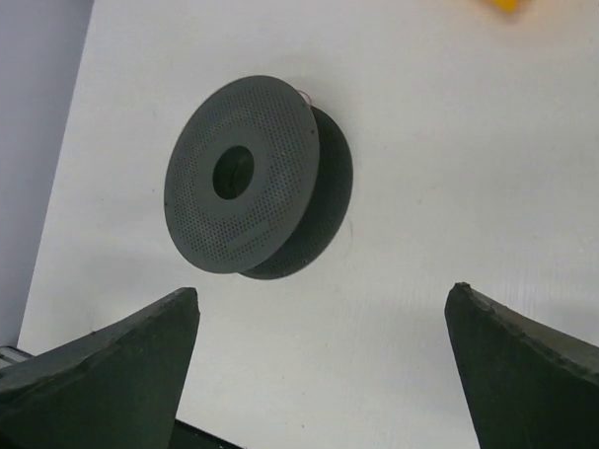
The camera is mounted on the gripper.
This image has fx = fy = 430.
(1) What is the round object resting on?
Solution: The dark grey spool is resting on a white surface.
(2) How far does the hand have to reach forward to get level with the spool located at (203, 197) in inches? Just the number.
Solution: 8.9
(3) To center the gripper on the spool located at (203, 197), go left or right?
Solution: left
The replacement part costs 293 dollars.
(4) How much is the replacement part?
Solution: The replacement part costs 293 dollars.
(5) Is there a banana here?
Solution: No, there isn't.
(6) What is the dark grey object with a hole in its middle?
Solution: It is a spool with a perforated round side.
